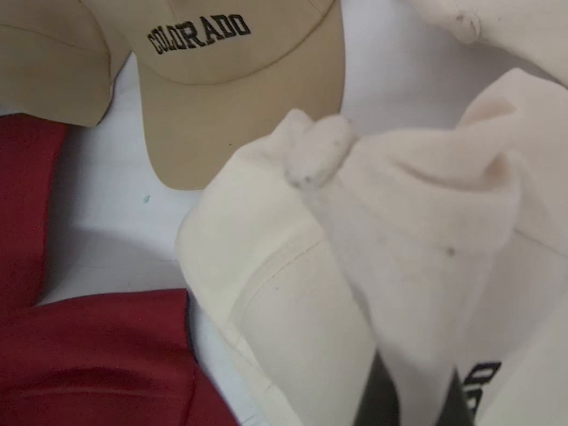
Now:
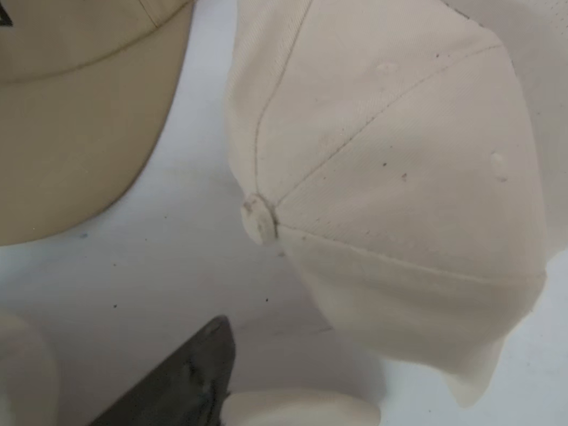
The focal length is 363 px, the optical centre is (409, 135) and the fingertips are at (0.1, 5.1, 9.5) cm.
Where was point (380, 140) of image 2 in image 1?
out of view
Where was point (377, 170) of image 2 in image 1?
out of view
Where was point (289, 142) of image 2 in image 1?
out of view
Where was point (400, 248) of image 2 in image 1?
[560, 8]
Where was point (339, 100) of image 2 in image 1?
out of view
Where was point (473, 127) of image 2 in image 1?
out of view
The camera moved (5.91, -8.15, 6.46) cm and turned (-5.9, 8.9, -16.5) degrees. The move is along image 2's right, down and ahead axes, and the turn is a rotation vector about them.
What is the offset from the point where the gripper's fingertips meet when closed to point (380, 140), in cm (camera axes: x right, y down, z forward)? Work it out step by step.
Same point in image 1: out of view, so can't triangulate
Depth by eye ≈ 10.9 cm
Right of the camera = (x - centre x) · depth / focal length = (380 - 409) · 10.9 / 363 = -0.9 cm
Down from the camera = (y - centre y) · depth / focal length = (140 - 135) · 10.9 / 363 = 0.2 cm
From the fingertips = (right, down, depth) - fingertips = (-0.9, 0.2, 10.9) - (0.1, 5.1, 9.5) = (-1.0, -4.9, 1.4) cm
If I closed now, would that point be between the fingertips? no
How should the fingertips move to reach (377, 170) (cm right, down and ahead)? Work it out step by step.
Same point in image 1: out of view, so can't triangulate
Depth by eye ≈ 10.7 cm
Right of the camera = (x - centre x) · depth / focal length = (377 - 409) · 10.7 / 363 = -0.9 cm
Down from the camera = (y - centre y) · depth / focal length = (170 - 135) · 10.7 / 363 = 1.0 cm
From the fingertips = (right, down, depth) - fingertips = (-0.9, 1.0, 10.7) - (0.1, 5.1, 9.5) = (-1.0, -4.1, 1.2) cm
If I closed now, would that point be between the fingertips? no
